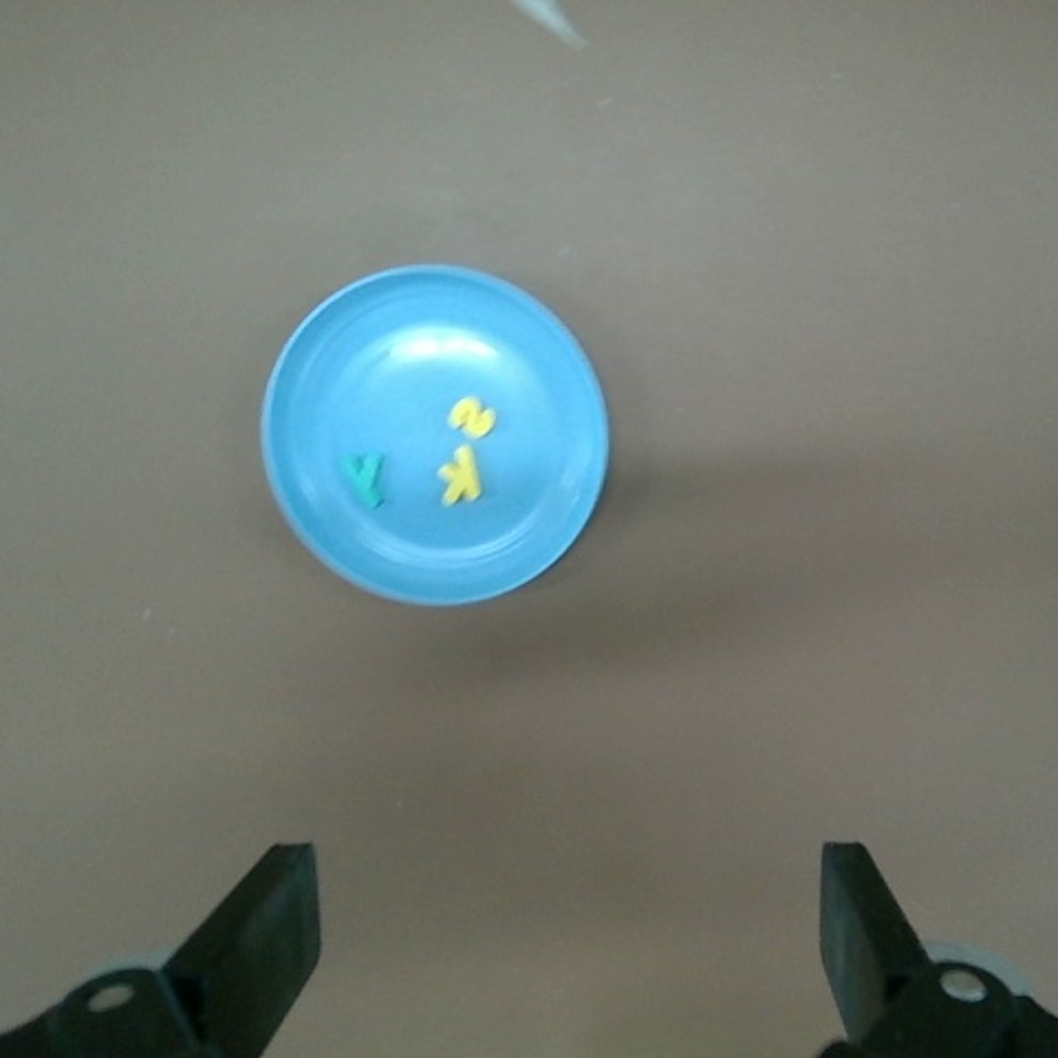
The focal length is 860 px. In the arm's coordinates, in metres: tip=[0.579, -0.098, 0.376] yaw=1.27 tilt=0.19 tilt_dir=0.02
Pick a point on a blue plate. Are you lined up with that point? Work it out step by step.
Blue plate: at (435, 428)
Going straight down, the gripper lands at: (570, 479)
Offset right in the image ≈ -0.081 m
Offset up in the image ≈ 0.031 m
Image right, in the arm's axes = (cos(yaw), sin(yaw)) = (cos(1.27), sin(1.27)) = (0.296, 0.955)
Image up, in the arm's axes = (-sin(yaw), cos(yaw)) = (-0.955, 0.296)
Move = offset right × image right + offset up × image up = -0.081 × (0.296, 0.955) + 0.031 × (-0.955, 0.296) = (-0.054, -0.068) m
Goal = tip + move = (0.579, -0.098) + (-0.054, -0.068) = (0.525, -0.166) m
Distance to move = √((-0.054)² + (-0.068)²) = 0.087 m
Lined up (within 0.02 m)? 0.087 ≥ 0.02, so no
